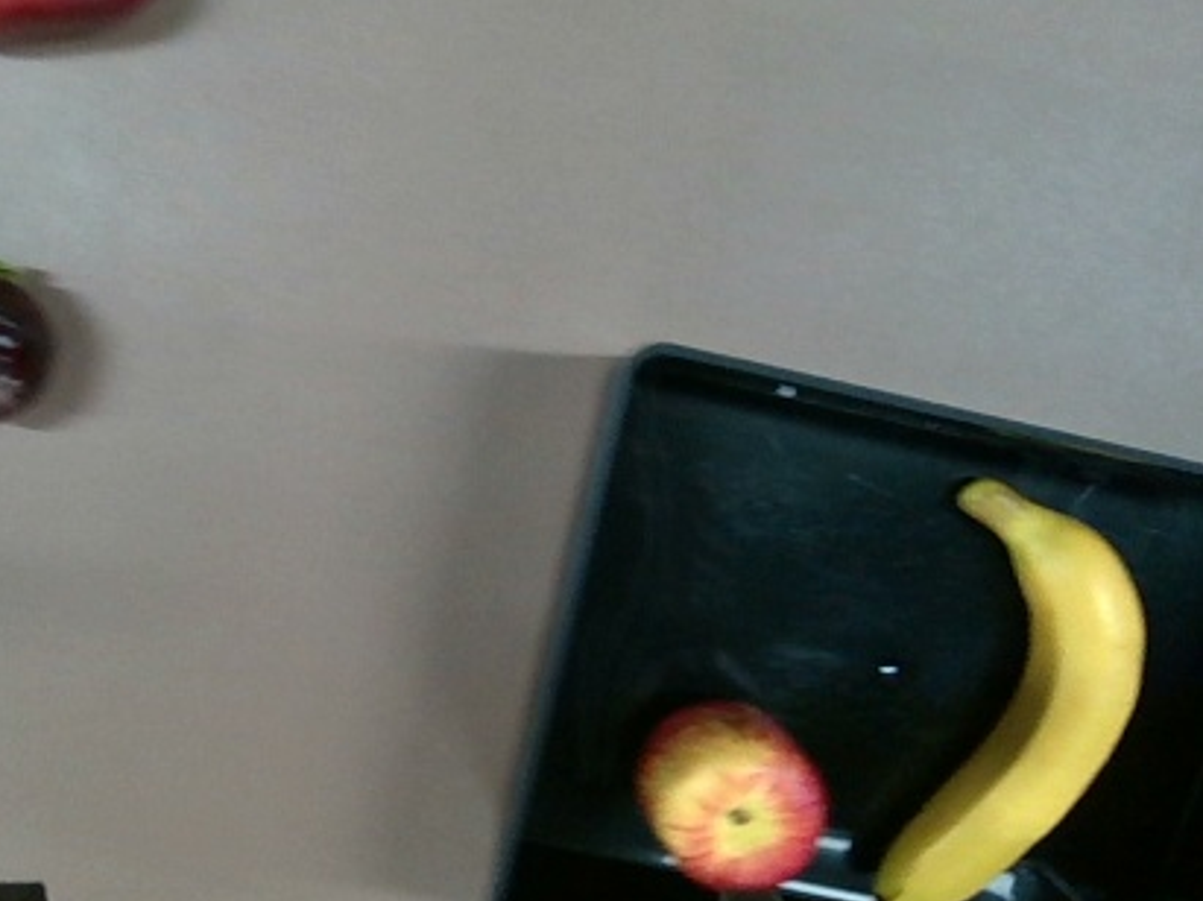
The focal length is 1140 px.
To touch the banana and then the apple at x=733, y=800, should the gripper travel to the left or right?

left

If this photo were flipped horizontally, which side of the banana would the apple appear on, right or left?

right

